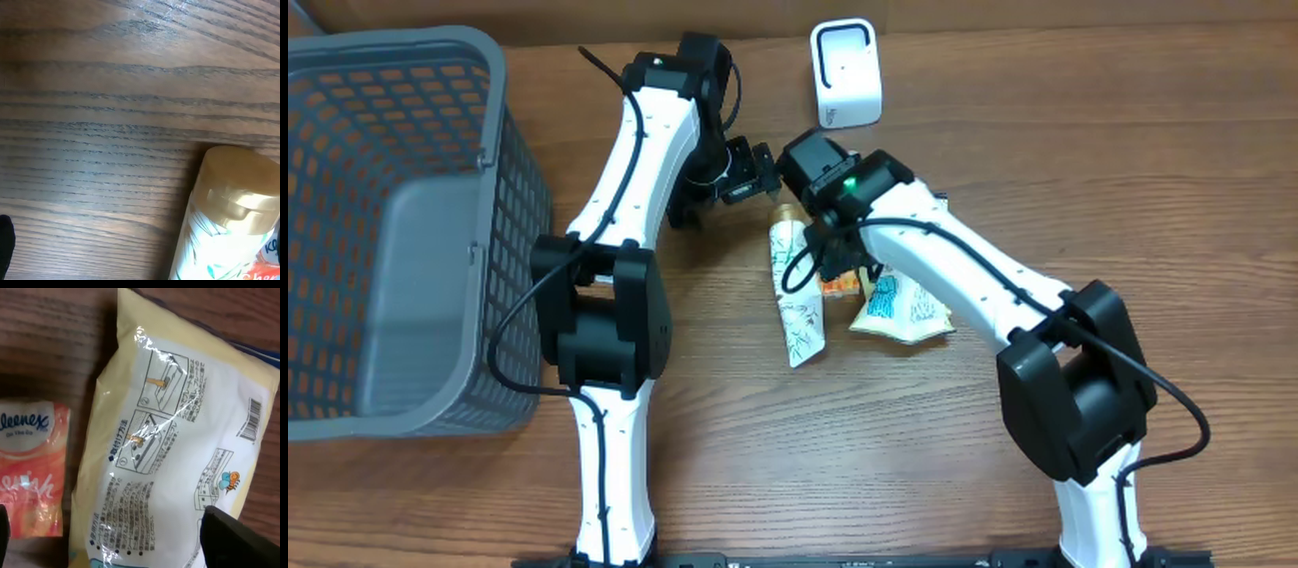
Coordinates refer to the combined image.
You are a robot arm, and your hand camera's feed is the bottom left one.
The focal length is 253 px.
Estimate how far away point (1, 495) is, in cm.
12.9
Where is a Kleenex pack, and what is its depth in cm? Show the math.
Position in the image: (19, 467)
Edge pixels: (16, 537), (20, 401)
Size in pixels = √((20 − 16)² + (537 − 401)²) = 136 px
True size ≈ 7.4 cm
Depth = focal length × true size / size in pixels = 253 × 7.4 / 136 = 13.8 cm
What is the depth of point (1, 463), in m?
0.126
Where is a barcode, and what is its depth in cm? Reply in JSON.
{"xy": [252, 417], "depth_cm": 15.2}
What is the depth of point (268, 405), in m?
0.165
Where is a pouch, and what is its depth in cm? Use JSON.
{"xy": [183, 443], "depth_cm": 13.3}
